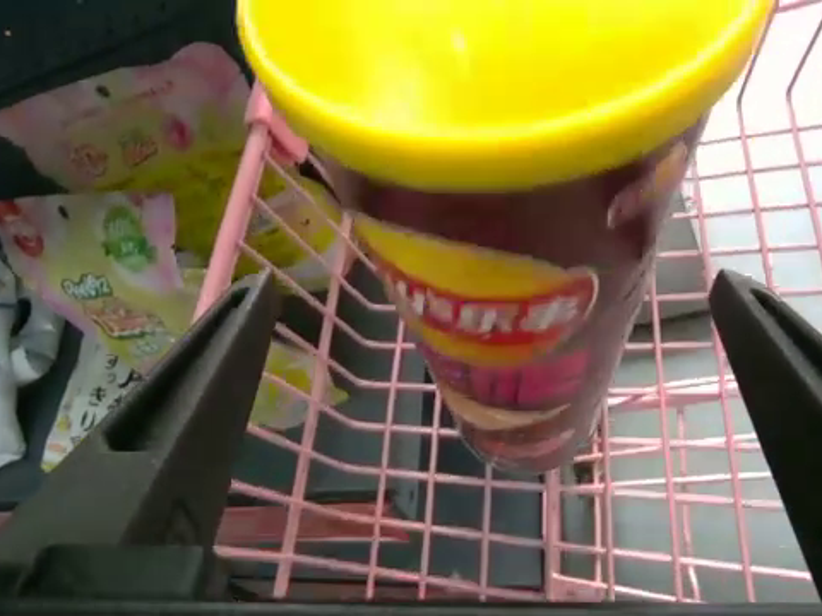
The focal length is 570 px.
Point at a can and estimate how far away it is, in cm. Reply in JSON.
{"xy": [502, 117], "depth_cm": 6.2}
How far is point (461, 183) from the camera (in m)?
0.07
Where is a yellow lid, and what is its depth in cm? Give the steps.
Position in the image: (459, 94)
Opposite edges: (271, 94), (720, 94)
Apparent span = 720 - 271 = 449 px
True span: about 5.3 cm
Distance from the camera = focal length * true span / apparent span = 570 * 5.3 / 449 = 6.7 cm
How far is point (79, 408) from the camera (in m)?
0.46
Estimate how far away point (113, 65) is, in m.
0.31
